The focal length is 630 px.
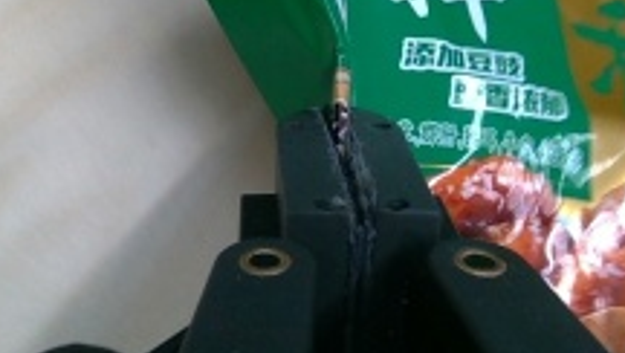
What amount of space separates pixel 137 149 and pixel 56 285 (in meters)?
0.033

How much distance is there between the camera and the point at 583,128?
132mm

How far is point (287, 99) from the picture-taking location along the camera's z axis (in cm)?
12.0

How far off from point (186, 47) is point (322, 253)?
8.4 centimetres

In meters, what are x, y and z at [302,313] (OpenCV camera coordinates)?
(-0.001, 0.014, 0.064)

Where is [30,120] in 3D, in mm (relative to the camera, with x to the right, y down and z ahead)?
(-62, -12, 135)

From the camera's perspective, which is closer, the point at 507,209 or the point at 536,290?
the point at 536,290

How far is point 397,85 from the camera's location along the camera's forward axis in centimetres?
11.7

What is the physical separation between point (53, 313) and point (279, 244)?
6.7 cm

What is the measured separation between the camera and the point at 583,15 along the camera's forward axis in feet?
0.508

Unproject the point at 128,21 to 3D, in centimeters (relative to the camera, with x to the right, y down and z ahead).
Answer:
(-4.5, -3.8, 14.8)

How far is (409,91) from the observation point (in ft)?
0.387

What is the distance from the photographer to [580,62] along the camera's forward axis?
14.5cm

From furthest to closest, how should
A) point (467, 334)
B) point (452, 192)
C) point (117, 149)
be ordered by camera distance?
point (117, 149) → point (452, 192) → point (467, 334)

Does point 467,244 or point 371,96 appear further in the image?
point 371,96

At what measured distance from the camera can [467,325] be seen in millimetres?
65

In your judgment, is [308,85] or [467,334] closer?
[467,334]

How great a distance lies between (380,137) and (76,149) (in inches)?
2.86

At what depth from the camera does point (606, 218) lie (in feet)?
0.399

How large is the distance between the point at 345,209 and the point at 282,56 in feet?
0.148

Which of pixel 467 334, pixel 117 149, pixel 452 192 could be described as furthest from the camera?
pixel 117 149

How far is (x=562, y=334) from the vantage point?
64mm

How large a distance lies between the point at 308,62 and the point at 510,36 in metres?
0.046
